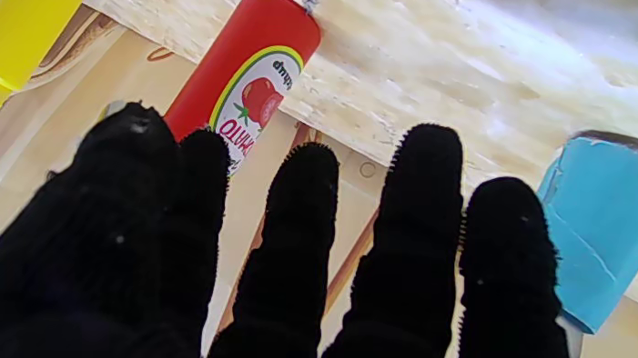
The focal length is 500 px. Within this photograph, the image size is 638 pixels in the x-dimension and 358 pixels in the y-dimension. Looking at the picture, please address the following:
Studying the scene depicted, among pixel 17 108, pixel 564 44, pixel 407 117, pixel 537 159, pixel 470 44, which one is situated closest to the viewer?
pixel 564 44

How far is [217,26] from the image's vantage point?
0.33 meters

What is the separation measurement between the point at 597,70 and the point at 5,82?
0.32 m

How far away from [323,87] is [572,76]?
0.17m

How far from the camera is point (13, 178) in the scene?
45.3 centimetres

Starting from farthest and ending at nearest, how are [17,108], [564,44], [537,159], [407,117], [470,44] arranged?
[17,108] → [407,117] → [537,159] → [470,44] → [564,44]

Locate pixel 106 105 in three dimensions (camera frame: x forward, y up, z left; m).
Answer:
(0.473, 0.074, 0.215)

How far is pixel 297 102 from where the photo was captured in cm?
40.7

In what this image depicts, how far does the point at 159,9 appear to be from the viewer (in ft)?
1.21

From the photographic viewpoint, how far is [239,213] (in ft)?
1.54

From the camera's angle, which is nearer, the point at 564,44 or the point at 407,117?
the point at 564,44

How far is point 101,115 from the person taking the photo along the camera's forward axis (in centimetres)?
47.2

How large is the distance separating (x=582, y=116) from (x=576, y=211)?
0.118 ft

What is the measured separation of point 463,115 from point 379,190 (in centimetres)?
22.2

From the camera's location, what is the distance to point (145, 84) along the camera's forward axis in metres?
0.49

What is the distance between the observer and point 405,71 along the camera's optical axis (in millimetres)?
248

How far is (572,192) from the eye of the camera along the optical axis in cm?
21.4

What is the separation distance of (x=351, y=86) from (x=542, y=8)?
15.6cm

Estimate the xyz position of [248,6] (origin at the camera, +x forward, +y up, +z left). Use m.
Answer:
(0.238, 0.084, 0.035)

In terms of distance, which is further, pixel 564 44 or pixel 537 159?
pixel 537 159

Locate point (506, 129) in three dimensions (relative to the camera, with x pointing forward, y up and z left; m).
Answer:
(0.252, 0.024, -0.085)

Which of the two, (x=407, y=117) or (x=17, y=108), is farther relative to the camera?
(x=17, y=108)

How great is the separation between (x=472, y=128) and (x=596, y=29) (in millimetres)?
114
